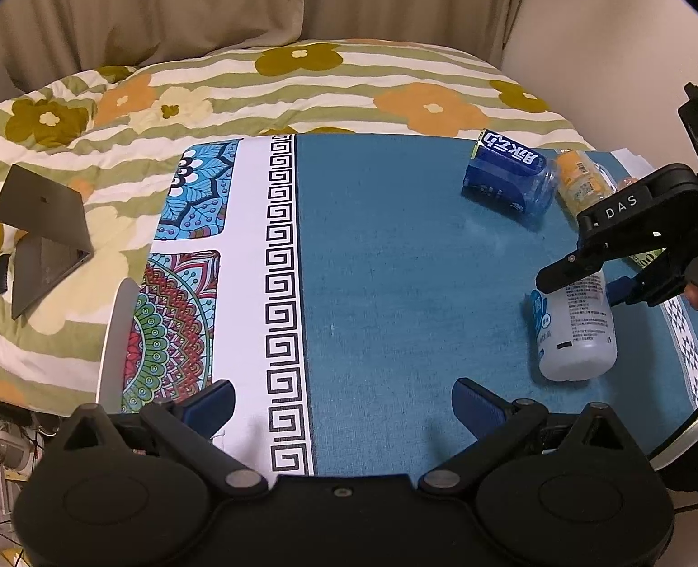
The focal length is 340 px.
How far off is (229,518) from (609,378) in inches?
11.92

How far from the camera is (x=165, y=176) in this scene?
1.941ft

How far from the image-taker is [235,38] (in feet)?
3.225

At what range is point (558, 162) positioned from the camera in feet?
1.019

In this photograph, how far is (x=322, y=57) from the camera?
33.69 inches

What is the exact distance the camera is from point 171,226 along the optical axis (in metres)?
0.270

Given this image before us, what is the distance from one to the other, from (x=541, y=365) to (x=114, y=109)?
1.199m

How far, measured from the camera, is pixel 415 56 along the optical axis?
0.929 metres

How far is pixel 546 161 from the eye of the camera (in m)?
0.261

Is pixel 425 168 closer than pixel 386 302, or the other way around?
pixel 386 302

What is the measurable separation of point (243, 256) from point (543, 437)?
237 mm

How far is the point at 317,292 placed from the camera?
246 mm

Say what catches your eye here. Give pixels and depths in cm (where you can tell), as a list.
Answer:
- laptop (46, 237)
- blue tablecloth (394, 273): 25.9 cm

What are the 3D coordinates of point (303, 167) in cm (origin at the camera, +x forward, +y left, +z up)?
(32.1, 4.5, 11.6)

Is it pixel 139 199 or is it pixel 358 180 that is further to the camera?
pixel 139 199

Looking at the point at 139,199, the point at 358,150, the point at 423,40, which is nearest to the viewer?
the point at 358,150

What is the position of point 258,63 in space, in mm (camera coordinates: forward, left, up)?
(848, 271, 681)

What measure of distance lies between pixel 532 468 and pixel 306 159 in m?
0.330
